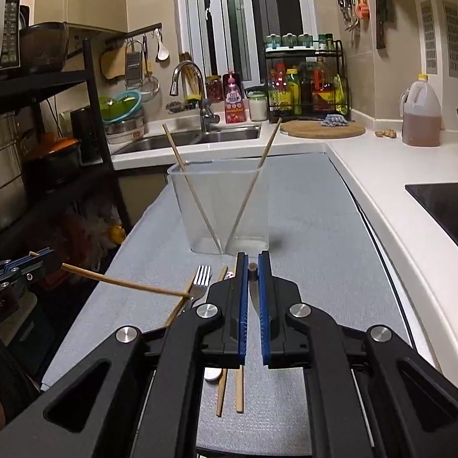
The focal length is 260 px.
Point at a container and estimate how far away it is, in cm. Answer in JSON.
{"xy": [220, 183], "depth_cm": 38.3}
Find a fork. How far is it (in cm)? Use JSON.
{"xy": [201, 280], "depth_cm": 38.4}
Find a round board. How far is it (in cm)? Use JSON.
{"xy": [300, 129], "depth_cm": 96.5}
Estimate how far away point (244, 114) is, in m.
1.338
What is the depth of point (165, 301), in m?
0.345
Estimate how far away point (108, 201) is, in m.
0.964
